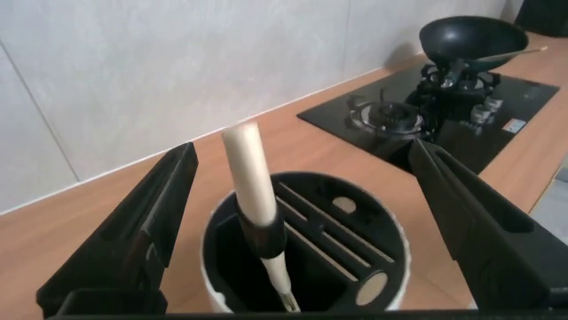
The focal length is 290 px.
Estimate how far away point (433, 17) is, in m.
1.174
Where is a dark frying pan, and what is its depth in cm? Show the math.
Pixel: (460, 39)
Endpoints: (427, 57), (515, 26)
Size in pixels = sqrt((515 - 427)^2 + (57 - 26)^2) = 93 px
Physical size: about 27.9 cm
Distance from the camera = focal length * physical size / size in pixels = 290 * 27.9 / 93 = 87.0 cm
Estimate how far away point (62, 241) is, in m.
0.442
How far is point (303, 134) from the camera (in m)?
0.715
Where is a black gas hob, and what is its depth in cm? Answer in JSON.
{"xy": [468, 118], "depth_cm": 72.1}
